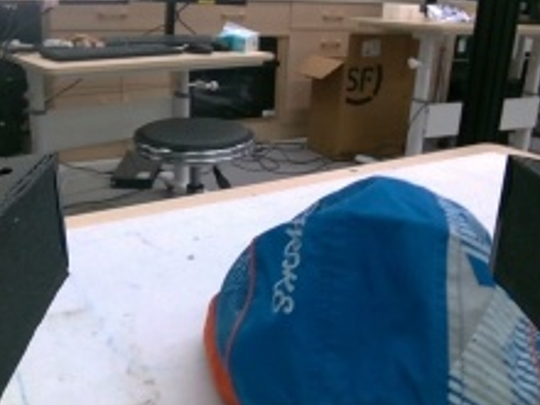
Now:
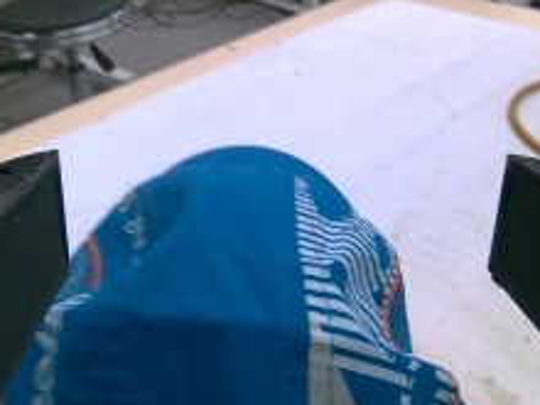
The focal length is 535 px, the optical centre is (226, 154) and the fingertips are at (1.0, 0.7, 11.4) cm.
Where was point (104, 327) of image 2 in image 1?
[334, 219]
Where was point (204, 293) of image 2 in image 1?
[390, 210]
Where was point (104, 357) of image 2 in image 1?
[333, 234]
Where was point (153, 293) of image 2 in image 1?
[361, 207]
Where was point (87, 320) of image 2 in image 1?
[323, 216]
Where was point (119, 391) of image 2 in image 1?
[340, 252]
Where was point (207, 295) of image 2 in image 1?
[392, 210]
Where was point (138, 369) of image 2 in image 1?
[351, 241]
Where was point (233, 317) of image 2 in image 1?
[407, 218]
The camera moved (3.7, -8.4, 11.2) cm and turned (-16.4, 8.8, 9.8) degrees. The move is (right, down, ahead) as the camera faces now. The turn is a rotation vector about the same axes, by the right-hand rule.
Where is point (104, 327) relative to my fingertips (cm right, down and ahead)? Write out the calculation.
Match in image 1: (334, 219)
Lens distortion: small
Without the rotation = (334, 219) rotated by (16.4, -8.8, -9.8) degrees = (247, 53)
Parallax in y = 53 - 327 = -274 px
Pixels from centre = 53 - 154 = -101 px
Depth = (focal length · move down - pixels from centre · move ahead) / parallax = (535 · (-8.4) - (-101) · 11.2) / (-274) = (-4494 - (-1131.2)) / (-274) = -3362.8 / (-274) = 12.3 cm
Right of the camera = (x - centre x) · depth / focal length = (104 - 226) · 12.3 / 535 = -2.8 cm
Down from the camera = (y - centre y) · depth / focal length = (327 - 154) · 12.3 / 535 = 4.0 cm
From the fingertips = (right, down, depth) - fingertips = (-2.8, 4.0, 12.3) - (1.0, 0.7, 11.4) = (-3.8, 3.3, 0.9) cm
Would closing now pinch that exact spot? no
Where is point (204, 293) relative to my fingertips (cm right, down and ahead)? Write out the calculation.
Match in image 1: (390, 210)
Lens distortion: small
Without the rotation = (390, 210) rotated by (16.4, -8.8, -9.8) degrees = (299, 35)
Parallax in y = 35 - 293 = -258 px
Pixels from centre = 35 - 154 = -119 px
Depth = (focal length · move down - pixels from centre · move ahead) / parallax = (535 · (-8.4) - (-119) · 11.2) / (-258) = (-4494 - (-1332.8)) / (-258) = -3161.2 / (-258) = 12.3 cm
Right of the camera = (x - centre x) · depth / focal length = (204 - 226) · 12.3 / 535 = -0.5 cm
Down from the camera = (y - centre y) · depth / focal length = (293 - 154) · 12.3 / 535 = 3.2 cm
From the fingertips = (right, down, depth) - fingertips = (-0.5, 3.2, 12.3) - (1.0, 0.7, 11.4) = (-1.5, 2.5, 0.9) cm
Would closing now pinch that exact spot? no
